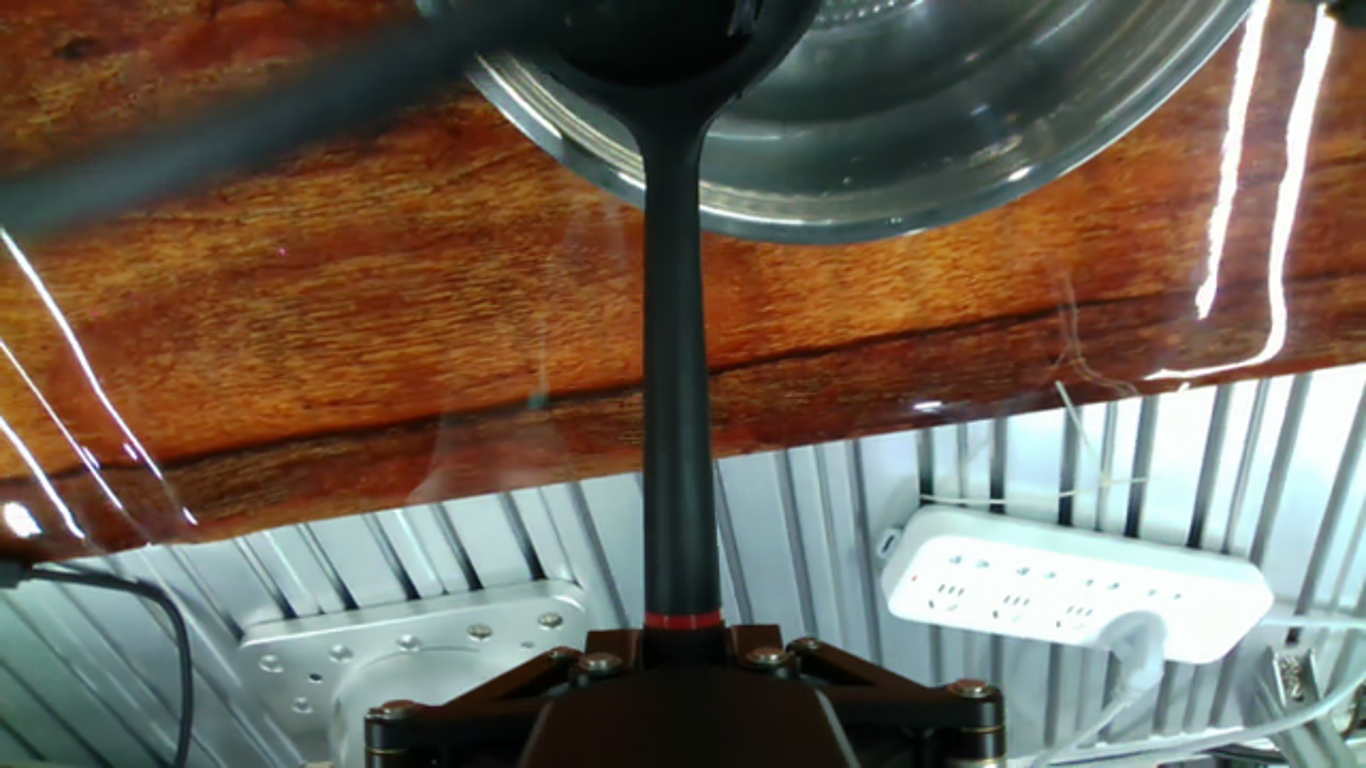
Sanity check: how long is the power strip at x=997, y=574 really? -> Somewhere around 24.3 centimetres.
How far is the power strip at x=997, y=574 from where the picture was taken? -> About 57.4 centimetres.
At what distance from the camera does the steel bowl at x=935, y=103 appear? -> 37.4 centimetres from the camera.
